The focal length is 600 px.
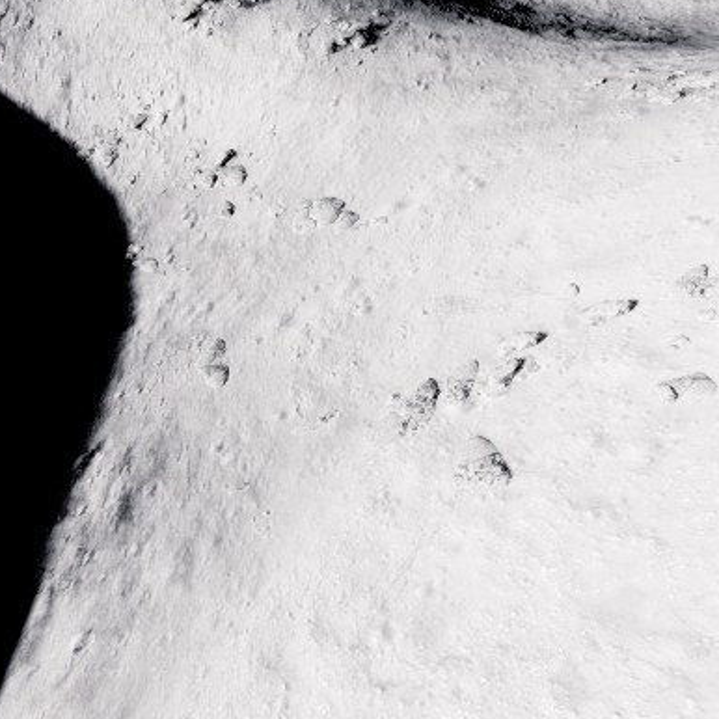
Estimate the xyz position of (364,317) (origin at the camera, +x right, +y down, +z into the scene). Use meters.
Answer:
(0.10, -1.67, 22.64)

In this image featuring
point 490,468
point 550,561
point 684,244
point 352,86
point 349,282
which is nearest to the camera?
point 550,561

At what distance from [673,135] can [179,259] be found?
23588mm

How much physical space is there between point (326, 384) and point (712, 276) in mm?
11188

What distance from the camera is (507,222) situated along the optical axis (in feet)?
73.5

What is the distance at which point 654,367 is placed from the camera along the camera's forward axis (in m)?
13.0

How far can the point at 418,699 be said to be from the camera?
9792 millimetres

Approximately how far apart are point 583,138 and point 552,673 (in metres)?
21.8

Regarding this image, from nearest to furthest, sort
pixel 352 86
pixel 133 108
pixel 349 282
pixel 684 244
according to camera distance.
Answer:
1. pixel 684 244
2. pixel 349 282
3. pixel 352 86
4. pixel 133 108

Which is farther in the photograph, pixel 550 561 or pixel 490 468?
pixel 490 468

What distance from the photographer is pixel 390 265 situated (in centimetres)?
2463

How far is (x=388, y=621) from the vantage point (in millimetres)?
11451

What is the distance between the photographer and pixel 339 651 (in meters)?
11.5

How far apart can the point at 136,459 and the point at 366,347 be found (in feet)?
28.7

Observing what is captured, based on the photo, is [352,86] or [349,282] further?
[352,86]

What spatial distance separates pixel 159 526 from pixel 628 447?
12356 millimetres

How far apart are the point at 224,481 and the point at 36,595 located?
5681 millimetres

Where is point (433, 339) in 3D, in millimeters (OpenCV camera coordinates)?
(2245, -703, 19193)

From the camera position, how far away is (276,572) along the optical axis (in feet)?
45.5

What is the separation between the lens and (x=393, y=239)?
2603 cm

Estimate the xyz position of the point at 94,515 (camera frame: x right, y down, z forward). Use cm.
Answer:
(-825, 474, 1840)

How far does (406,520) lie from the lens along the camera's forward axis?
44.3ft

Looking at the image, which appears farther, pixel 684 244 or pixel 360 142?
pixel 360 142
